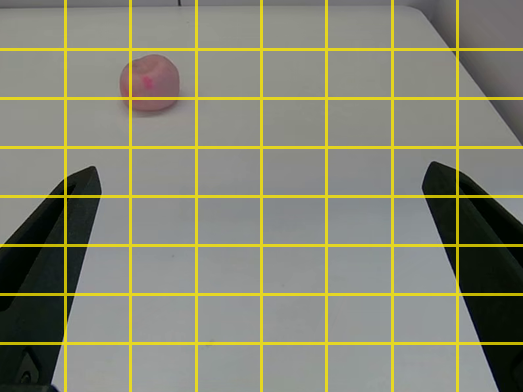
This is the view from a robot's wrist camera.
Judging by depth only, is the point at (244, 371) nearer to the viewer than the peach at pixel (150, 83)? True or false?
true
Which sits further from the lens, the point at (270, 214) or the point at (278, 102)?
the point at (278, 102)
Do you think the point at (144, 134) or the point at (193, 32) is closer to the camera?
the point at (144, 134)
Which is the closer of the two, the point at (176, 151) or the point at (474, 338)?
the point at (474, 338)
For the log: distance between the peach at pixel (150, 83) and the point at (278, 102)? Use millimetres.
about 140 mm
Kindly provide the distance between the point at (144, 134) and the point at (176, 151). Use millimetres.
about 45 mm
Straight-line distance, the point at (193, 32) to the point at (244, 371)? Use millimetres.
about 494 mm
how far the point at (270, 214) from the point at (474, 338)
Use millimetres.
about 162 mm
